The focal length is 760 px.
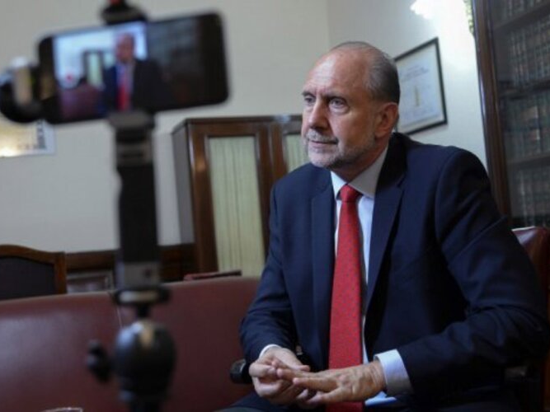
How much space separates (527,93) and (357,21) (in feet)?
7.82

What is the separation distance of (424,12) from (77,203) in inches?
97.5

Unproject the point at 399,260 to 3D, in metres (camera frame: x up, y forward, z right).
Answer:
(-0.11, 1.59, 0.26)

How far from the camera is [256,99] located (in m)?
5.39

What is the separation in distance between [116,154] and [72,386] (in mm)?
1393

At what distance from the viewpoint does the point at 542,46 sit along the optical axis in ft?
9.38

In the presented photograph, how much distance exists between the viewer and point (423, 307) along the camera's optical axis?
1.56 m

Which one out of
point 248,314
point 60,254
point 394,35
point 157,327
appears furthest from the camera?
point 394,35

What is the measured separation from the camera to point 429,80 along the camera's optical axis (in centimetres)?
431

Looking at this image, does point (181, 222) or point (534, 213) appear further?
point (181, 222)

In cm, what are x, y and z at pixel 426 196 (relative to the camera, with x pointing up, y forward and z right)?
(2, 159, 32)

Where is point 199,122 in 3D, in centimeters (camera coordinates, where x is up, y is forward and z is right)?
(53, 483, -48)

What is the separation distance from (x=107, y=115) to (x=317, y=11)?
5.23m

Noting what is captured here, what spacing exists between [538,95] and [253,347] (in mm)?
1761

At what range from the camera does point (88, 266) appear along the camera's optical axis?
469 centimetres

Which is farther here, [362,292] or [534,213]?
[534,213]

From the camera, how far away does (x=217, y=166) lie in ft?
16.1

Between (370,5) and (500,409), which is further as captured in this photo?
(370,5)

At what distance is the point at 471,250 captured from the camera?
1.51m

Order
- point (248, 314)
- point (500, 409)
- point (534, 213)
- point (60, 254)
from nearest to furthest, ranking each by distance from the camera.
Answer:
point (500, 409), point (248, 314), point (534, 213), point (60, 254)

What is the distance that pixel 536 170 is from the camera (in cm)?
288

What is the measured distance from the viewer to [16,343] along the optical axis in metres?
1.82

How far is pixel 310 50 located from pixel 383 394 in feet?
14.0
